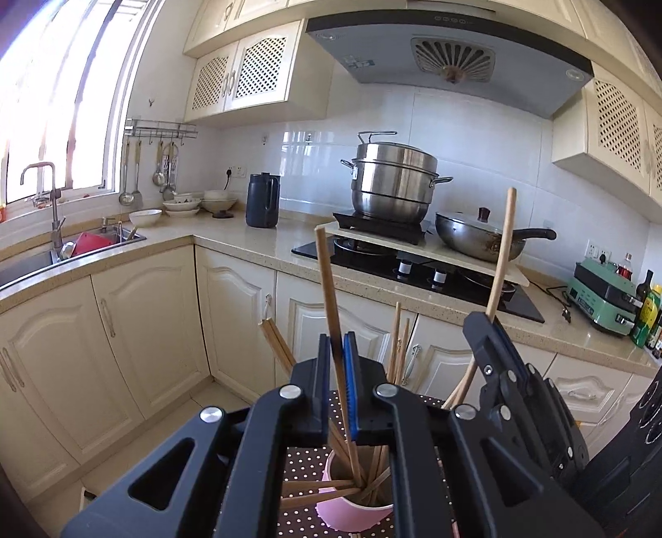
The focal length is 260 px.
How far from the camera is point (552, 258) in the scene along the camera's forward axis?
830 mm

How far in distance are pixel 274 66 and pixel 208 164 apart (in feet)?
2.636

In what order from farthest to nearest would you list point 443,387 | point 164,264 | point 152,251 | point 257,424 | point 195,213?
point 195,213 > point 164,264 > point 152,251 > point 443,387 > point 257,424

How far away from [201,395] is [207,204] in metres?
1.005

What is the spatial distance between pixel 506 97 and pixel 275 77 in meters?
0.970

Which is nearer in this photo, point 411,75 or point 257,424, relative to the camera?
point 257,424

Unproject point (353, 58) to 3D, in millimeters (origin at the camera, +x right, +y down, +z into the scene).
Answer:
(77, -849, 717)

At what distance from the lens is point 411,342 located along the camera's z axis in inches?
24.03

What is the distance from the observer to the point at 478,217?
71.4 centimetres

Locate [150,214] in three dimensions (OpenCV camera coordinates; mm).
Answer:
(-814, -278, 897)

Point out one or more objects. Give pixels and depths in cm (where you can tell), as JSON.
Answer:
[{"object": "dark kettle", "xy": [263, 201], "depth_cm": 100.1}, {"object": "stove", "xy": [414, 265]}, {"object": "wok", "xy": [480, 236], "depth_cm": 60.8}, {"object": "green appliance", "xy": [600, 294]}, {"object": "pink cup", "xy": [352, 517]}, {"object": "kitchen counter", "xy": [232, 236], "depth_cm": 87.3}]

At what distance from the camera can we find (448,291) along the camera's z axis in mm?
625

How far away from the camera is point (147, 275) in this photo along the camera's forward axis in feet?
2.299

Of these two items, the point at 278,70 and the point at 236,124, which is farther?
the point at 236,124

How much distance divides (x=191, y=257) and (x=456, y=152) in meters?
1.160

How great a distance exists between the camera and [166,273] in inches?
30.51

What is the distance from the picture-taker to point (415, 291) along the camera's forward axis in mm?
608

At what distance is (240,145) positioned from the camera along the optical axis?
1.338 metres
